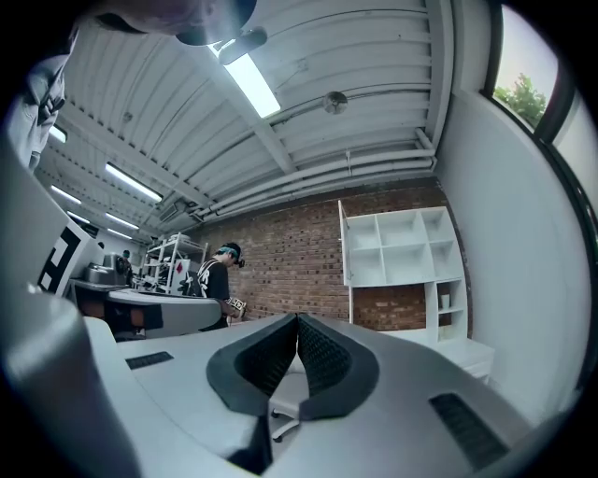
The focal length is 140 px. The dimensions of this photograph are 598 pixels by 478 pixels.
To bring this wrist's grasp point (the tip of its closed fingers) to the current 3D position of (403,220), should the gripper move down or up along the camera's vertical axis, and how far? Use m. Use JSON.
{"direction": "up", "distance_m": 0.283}

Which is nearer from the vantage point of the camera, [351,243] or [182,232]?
[351,243]

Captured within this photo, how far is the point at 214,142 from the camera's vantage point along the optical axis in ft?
4.898

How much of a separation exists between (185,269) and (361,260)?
2.316m

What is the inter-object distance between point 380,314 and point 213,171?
9.916 feet

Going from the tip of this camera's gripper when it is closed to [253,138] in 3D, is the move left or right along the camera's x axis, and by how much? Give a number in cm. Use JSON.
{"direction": "left", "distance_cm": 57.0}

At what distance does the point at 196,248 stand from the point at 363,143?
3.328m

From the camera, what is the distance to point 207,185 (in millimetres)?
2278

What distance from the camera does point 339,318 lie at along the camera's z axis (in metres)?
1.341

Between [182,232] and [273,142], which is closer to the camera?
[273,142]

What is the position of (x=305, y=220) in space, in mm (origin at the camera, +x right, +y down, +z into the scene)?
(83, -305, 1907)

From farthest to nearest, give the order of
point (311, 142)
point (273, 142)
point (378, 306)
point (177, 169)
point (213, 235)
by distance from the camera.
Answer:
point (213, 235) > point (177, 169) > point (311, 142) > point (273, 142) > point (378, 306)

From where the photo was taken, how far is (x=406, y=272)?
1.163 meters

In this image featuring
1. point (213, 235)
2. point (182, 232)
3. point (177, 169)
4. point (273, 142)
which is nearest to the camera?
point (273, 142)

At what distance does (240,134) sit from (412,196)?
2.266 m

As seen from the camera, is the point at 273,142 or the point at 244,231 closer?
the point at 273,142

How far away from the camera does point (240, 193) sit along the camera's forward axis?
1973mm

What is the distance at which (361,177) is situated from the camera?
1.604 metres

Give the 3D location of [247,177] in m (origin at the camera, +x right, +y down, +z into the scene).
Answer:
(-0.869, -1.097, 2.167)

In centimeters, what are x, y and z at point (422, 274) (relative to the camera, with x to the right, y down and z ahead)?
(114.3, 29.4, 104.3)

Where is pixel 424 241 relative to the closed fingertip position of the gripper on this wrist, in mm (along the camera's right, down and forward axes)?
(1093, -69, 878)

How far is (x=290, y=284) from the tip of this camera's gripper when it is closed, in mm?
1647

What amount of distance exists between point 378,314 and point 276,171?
231.4cm

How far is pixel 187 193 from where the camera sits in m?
2.215

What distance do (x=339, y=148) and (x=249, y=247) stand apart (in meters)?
1.932

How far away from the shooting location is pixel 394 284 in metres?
1.017

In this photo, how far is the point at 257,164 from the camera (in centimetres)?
191.6
